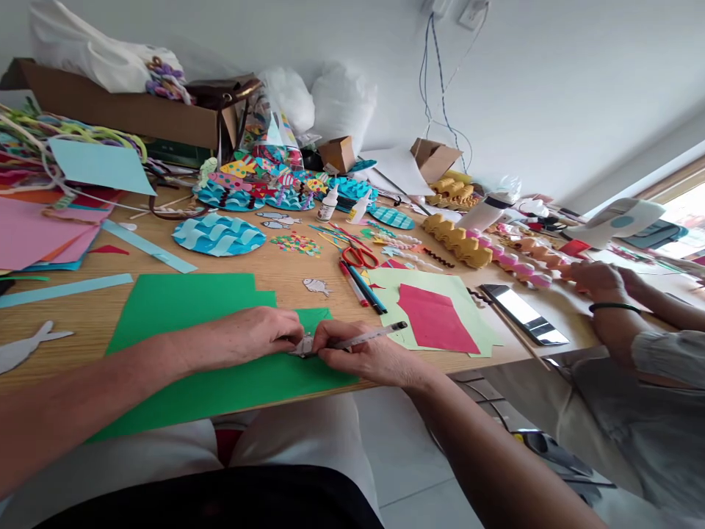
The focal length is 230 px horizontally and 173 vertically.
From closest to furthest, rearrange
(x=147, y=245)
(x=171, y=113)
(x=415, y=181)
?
(x=147, y=245) → (x=171, y=113) → (x=415, y=181)

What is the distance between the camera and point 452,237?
2.082 ft

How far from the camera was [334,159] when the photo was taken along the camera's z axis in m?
0.816

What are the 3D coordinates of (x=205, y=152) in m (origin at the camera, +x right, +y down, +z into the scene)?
(-0.350, -0.354, 0.504)

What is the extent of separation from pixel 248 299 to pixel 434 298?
314 mm

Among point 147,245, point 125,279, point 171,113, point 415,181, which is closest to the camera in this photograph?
point 125,279

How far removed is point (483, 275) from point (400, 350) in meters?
0.447

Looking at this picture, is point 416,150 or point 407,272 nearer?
point 407,272

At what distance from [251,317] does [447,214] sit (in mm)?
873

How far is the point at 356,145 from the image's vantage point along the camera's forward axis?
94.3 centimetres

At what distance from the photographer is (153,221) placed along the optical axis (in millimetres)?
345

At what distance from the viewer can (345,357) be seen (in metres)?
0.209

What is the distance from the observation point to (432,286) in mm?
453

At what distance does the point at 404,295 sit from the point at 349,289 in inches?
3.84

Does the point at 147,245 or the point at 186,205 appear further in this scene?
the point at 186,205

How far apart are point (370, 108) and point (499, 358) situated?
3.592 feet

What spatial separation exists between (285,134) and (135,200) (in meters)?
0.426

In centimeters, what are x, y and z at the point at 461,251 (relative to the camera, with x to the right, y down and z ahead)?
(26.7, -4.2, 61.0)

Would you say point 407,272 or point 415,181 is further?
point 415,181

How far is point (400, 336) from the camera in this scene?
0.337 meters

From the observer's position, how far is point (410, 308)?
38.9cm

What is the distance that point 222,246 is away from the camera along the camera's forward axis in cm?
33.9

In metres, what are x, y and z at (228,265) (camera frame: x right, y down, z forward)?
(-0.188, 0.001, 0.328)
